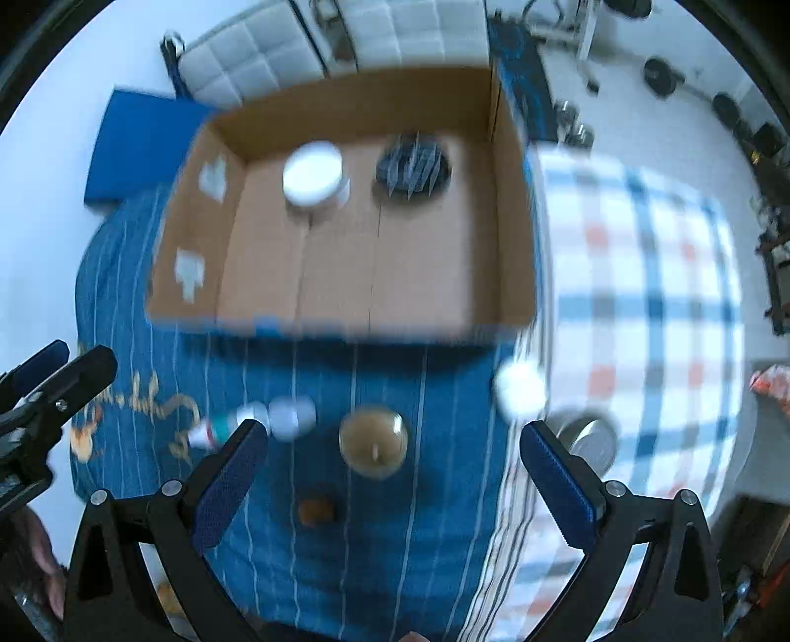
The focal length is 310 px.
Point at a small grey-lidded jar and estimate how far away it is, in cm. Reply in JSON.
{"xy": [291, 418], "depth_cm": 26.4}
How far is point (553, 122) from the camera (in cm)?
81.1
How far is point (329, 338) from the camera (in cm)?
27.4
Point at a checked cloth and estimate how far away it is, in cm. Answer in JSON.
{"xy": [642, 295], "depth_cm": 22.2}
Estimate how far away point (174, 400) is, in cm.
30.5
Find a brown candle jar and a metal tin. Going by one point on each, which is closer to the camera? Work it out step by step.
Brown candle jar: at (374, 442), depth: about 24.3 cm
Metal tin: at (593, 436), depth: about 18.7 cm
Depths: 18.7 < 24.3
Closer: metal tin
